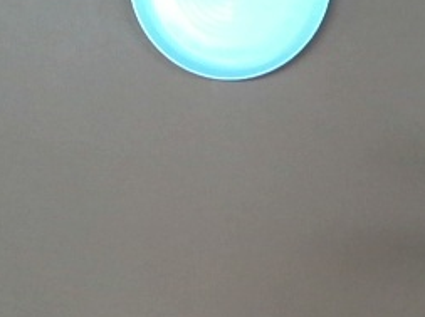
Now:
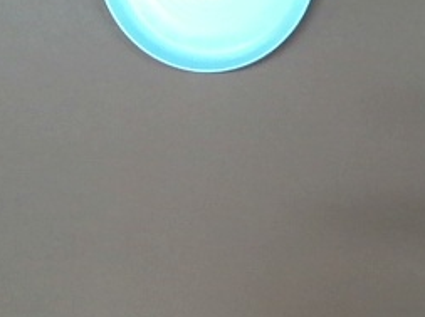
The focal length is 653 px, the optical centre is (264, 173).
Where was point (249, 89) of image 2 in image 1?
[267, 97]
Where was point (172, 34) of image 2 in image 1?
[196, 44]
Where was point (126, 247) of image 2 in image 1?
[148, 245]
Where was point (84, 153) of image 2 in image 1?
[111, 156]
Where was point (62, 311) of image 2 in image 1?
[85, 307]
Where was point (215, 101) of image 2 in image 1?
[235, 108]
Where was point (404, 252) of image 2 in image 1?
[411, 252]
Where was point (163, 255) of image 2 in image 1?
[183, 254]
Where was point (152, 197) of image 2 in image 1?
[173, 197]
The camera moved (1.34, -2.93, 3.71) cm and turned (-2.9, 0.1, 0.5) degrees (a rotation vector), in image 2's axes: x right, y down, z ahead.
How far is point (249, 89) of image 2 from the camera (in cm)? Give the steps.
Match in image 1: (267, 97)
Lens distortion: small
With the camera's turn undone = (267, 97) rotated by (2.9, -0.1, -0.5) degrees = (265, 63)
Disparity in y = 63 - 89 = -26 px
Pixels from centre = 63 - 173 = -110 px
Depth = (focal length × move down - pixels from centre × move ahead) / disparity = (653 × (-2.93) - (-110) × 3.71) / (-26) = (-1913.29 - (-408.1)) / (-26) = -1505.19 / (-26) = 57.9 cm
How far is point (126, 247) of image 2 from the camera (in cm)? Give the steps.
Match in image 1: (148, 245)
Lens distortion: small
With the camera's turn undone = (148, 245) rotated by (2.9, -0.1, -0.5) degrees = (148, 213)
Disparity in y = 213 - 247 = -34 px
Pixels from centre = 213 - 173 = 40 px
Depth = (focal length × move down - pixels from centre × move ahead) / disparity = (653 × (-2.93) - 40 × 3.71) / (-34) = (-1913.29 - 148.4) / (-34) = -2061.69 / (-34) = 60.6 cm
